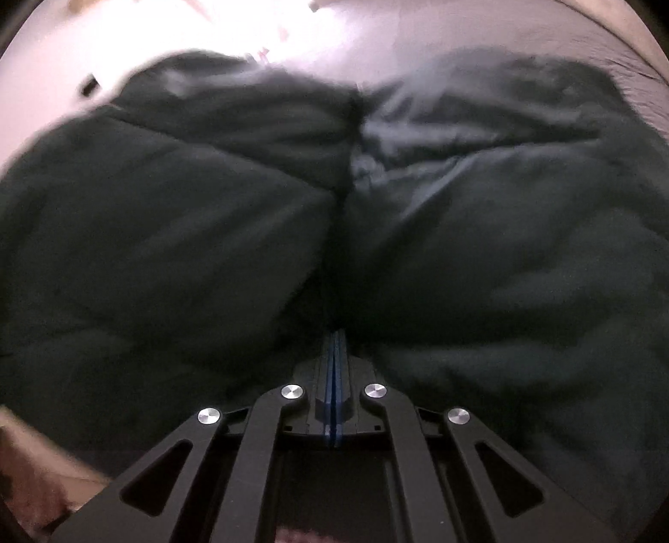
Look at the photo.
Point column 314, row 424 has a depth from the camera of 6.9 cm.
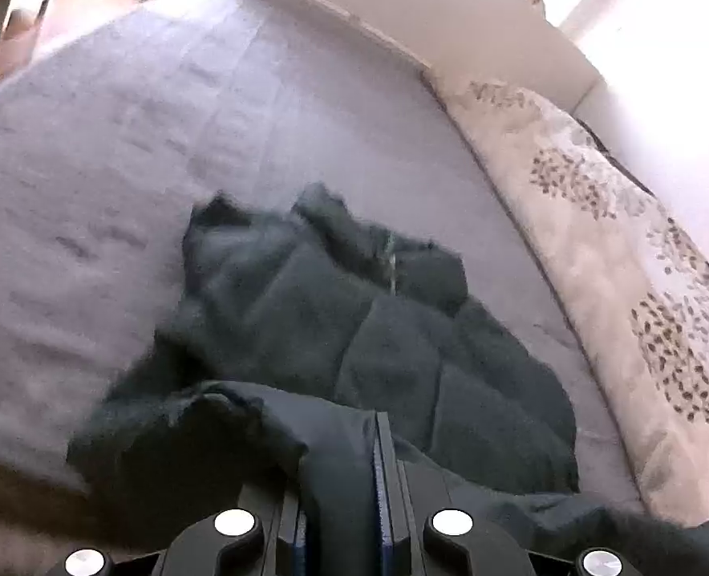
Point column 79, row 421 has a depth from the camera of 28.0 cm.
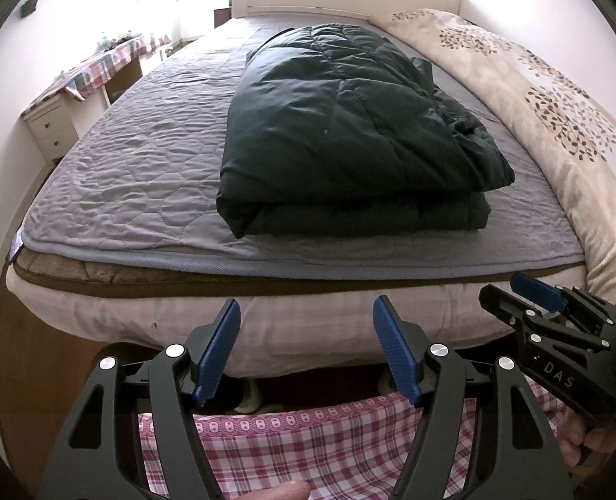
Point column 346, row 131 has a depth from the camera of 16.4 cm.
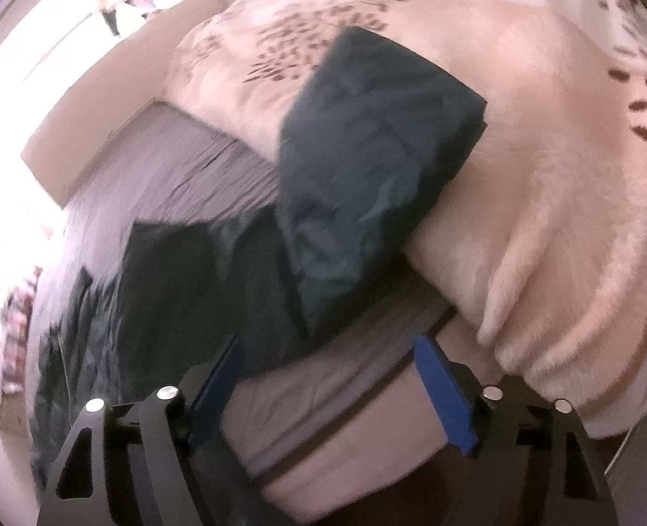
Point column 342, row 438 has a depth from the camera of 15.9 cm.
